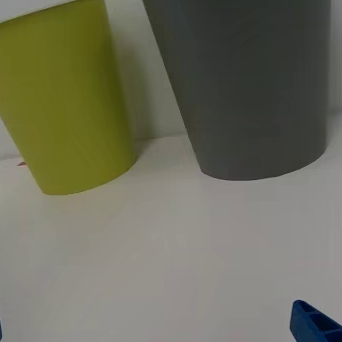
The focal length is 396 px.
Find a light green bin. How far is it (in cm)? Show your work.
Location: (63, 105)
Edge pixels: (29, 13), (83, 191)
Size in pixels = √((83 − 29)² + (191 − 13)²) = 186 px
Real size ≈ 22.9 cm
Depth = focal length × real size / size in pixels = 396 × 22.9 / 186 = 48.8 cm
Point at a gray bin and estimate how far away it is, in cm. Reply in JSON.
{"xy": [248, 60], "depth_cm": 37.4}
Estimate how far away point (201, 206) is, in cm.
42.2
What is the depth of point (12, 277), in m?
0.399
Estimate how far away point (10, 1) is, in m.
0.630
